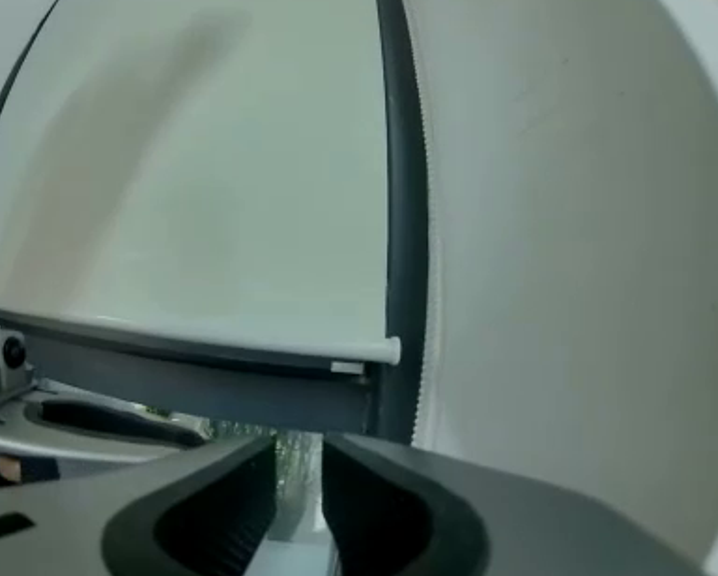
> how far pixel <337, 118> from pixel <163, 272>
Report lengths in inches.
It comes to 9.3 in.
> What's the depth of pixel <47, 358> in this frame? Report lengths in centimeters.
The depth is 24.1 cm.
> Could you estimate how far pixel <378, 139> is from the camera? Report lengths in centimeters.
It's 26.8 cm away.
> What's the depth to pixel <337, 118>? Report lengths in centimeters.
Roughly 26.8 cm.
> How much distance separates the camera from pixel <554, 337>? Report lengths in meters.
Looks like 0.111 m.
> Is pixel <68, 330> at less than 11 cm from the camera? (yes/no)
no
